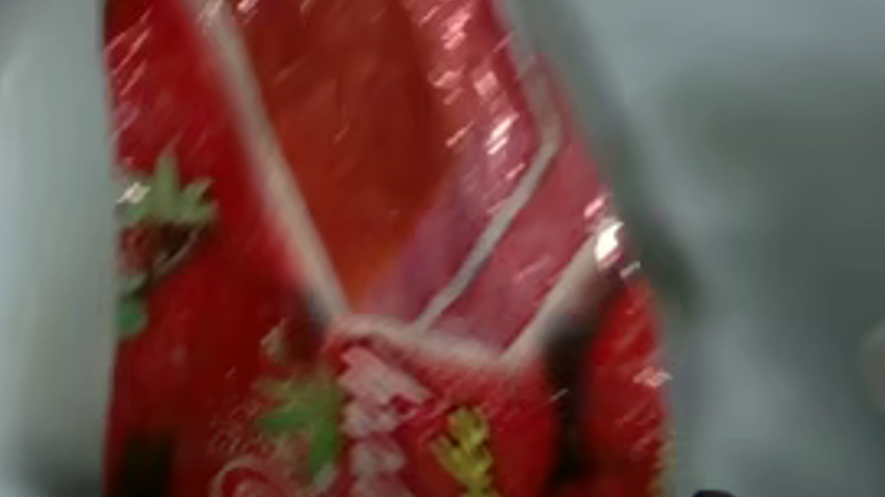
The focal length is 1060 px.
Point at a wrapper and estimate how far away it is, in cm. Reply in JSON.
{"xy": [386, 426], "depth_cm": 9.4}
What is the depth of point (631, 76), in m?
0.110
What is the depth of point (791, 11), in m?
0.109
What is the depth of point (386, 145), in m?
0.091
